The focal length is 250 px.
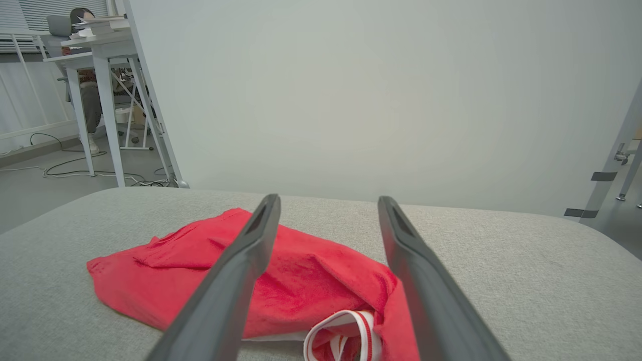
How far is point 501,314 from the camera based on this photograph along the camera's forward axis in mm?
239

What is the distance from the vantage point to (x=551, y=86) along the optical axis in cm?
46.4

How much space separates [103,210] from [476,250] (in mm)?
656

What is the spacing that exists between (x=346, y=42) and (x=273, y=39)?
0.596 ft

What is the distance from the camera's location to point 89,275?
1.013ft

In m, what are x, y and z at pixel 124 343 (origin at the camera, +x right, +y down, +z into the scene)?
(-0.188, 0.159, 0.228)

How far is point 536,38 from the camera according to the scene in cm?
44.2

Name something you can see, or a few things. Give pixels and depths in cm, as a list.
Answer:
- garment (302, 281): 21.5 cm
- desk (91, 45): 96.3 cm

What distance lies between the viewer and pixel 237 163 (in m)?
0.786

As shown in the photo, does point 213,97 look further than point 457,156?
Yes

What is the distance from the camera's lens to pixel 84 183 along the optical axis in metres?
1.604

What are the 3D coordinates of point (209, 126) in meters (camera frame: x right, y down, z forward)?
(-0.342, -0.164, 0.761)

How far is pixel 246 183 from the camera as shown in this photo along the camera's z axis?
810 millimetres

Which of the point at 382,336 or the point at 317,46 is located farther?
the point at 317,46

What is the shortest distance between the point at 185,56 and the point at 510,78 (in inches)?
31.54

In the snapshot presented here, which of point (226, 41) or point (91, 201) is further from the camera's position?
point (226, 41)

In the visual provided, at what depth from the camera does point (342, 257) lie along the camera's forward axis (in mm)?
212

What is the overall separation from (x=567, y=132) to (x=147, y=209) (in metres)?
0.854
